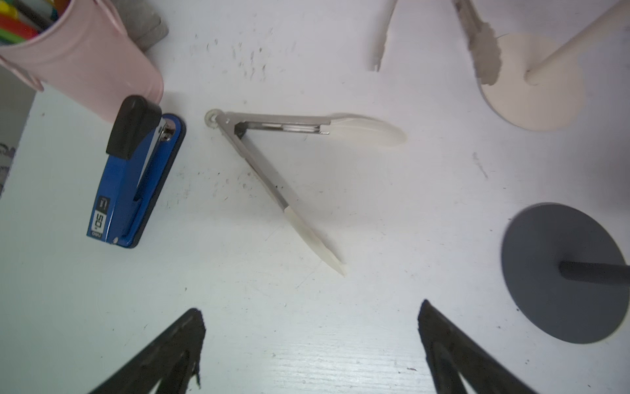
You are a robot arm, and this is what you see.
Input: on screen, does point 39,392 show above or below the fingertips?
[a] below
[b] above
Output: a
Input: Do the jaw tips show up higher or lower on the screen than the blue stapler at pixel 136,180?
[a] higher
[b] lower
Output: b
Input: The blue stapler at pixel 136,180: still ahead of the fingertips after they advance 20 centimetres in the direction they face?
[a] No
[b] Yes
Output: a
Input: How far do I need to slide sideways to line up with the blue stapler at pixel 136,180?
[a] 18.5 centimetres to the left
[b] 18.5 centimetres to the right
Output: a
